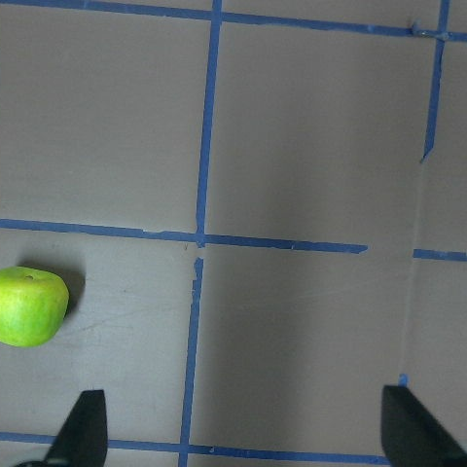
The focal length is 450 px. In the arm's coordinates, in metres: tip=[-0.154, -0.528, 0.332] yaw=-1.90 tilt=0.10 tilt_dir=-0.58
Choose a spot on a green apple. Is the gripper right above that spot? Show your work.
Green apple: at (24, 306)
Spot straight below the gripper: (212, 283)
Error right in the picture ≈ -0.181 m
Error up in the picture ≈ -0.010 m
Picture right, in the arm's axes = (cos(yaw), sin(yaw)) = (cos(-1.90), sin(-1.90)) = (-0.323, -0.946)
Picture up, in the arm's axes = (-sin(yaw), cos(yaw)) = (0.946, -0.323)
Move = error right · picture right + error up · picture up = -0.181 · (-0.323, -0.946) + (-0.010) · (0.946, -0.323) = (0.049, 0.174) m
Goal = tip + move = (-0.154, -0.528) + (0.049, 0.174) = (-0.105, -0.354) m
Length of the move = √(0.049² + 0.174²) = 0.181 m
Lined up (within 0.02 m)? 0.181 ≥ 0.02, so no
